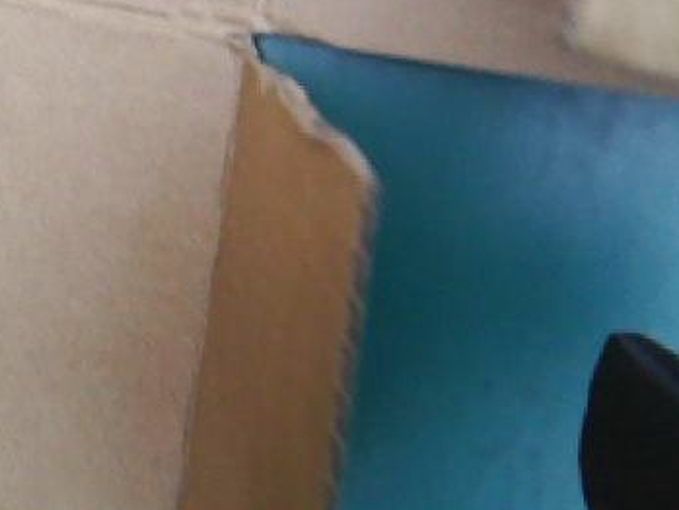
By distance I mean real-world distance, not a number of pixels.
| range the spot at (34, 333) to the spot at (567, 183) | 0.105 metres |
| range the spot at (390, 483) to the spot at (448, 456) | 0.012 metres |
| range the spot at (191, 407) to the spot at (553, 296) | 0.070 metres |
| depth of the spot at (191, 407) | 0.188 metres |
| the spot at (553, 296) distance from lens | 0.177 metres |
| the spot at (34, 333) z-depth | 0.188 metres |
